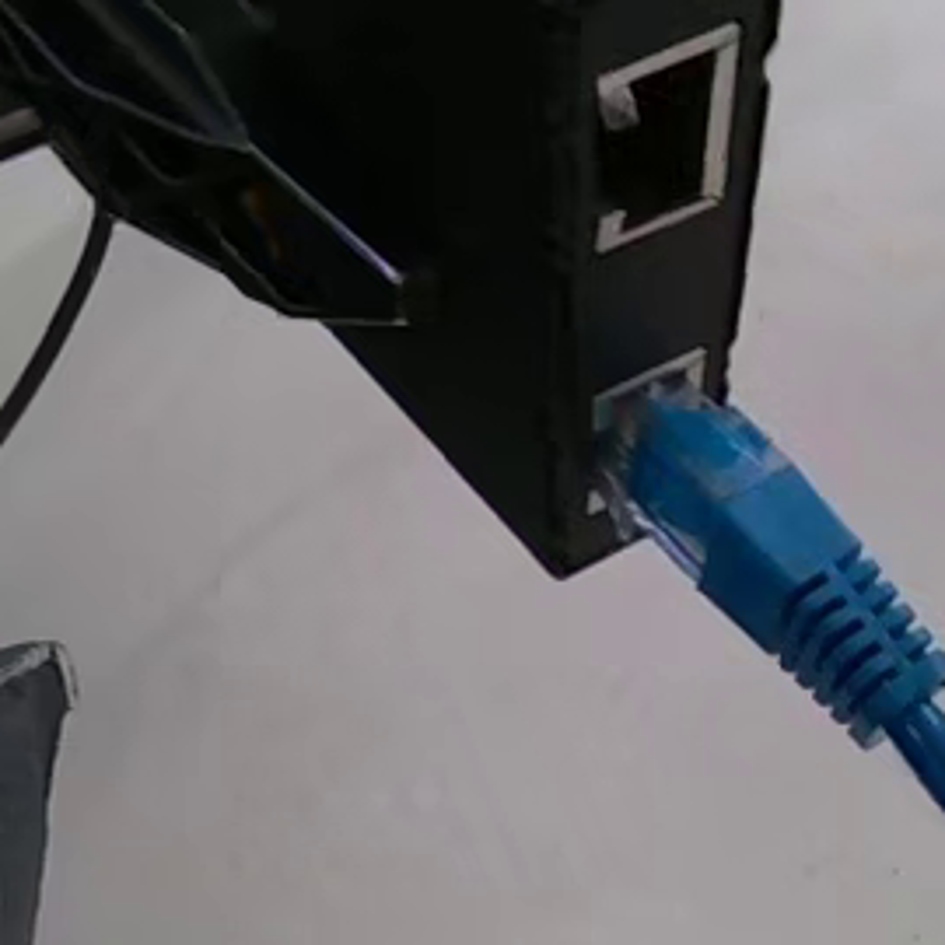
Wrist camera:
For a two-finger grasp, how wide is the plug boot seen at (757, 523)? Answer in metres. 0.012 metres or so.
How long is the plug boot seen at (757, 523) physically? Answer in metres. That's around 0.035 metres.
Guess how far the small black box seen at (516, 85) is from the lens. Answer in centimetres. It's about 9.8 centimetres away.
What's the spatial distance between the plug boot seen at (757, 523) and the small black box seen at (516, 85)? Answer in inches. My estimate is 1.5 inches.
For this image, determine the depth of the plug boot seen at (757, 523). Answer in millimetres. It's roughly 109 millimetres from the lens.
